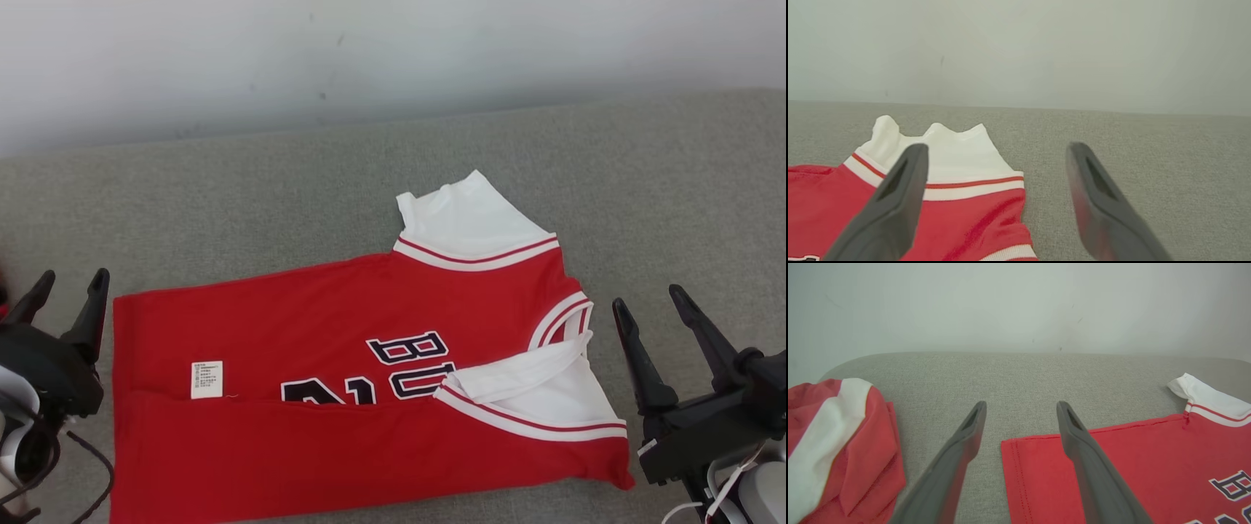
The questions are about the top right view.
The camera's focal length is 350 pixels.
Checking the spot at (881,2) against the spot at (1028,117), the farther from the camera turns out to be the spot at (881,2).
The spot at (795,58) is at a depth of 61.9 centimetres.
The camera sees the spot at (1217,159) at a depth of 33.4 centimetres.
The distance from the camera to the spot at (1019,56) is 56.5 centimetres.
The distance between the lens and the spot at (962,65) is 58.6 centimetres.
From the spot at (846,33) to the spot at (1217,159) it is 57.8 centimetres.
